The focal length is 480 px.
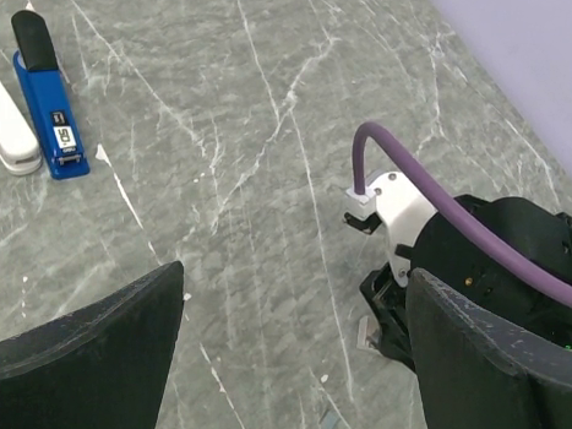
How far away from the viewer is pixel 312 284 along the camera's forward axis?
47.0cm

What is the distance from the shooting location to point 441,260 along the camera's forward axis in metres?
0.242

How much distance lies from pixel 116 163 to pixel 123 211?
52 millimetres

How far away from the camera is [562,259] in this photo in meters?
0.219

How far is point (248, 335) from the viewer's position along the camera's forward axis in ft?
1.399

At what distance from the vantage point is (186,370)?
1.299 ft

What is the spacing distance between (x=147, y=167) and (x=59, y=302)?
0.151 m

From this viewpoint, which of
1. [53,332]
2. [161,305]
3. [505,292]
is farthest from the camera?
[505,292]

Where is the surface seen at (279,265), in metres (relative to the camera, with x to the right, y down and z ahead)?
(-0.005, 0.049, 0.469)

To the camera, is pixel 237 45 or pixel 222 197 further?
pixel 237 45

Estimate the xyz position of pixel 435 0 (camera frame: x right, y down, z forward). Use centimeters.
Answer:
(25.7, -36.8, 81.1)

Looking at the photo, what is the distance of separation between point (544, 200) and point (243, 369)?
48.7 centimetres

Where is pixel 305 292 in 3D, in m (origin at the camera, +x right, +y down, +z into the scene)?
(0.019, 0.075, 0.464)

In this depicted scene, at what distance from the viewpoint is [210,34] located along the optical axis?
59.0cm

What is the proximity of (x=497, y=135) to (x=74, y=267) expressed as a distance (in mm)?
580

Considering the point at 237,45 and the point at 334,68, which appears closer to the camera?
the point at 237,45

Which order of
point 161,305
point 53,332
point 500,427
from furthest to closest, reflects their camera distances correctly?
point 161,305, point 53,332, point 500,427

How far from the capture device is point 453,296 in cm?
11.4

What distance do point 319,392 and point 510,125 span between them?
51.1cm

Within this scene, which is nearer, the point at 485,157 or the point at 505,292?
the point at 505,292

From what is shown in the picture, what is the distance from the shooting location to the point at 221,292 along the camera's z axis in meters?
0.438

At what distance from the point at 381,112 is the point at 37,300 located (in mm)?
447

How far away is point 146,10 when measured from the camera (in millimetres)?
575
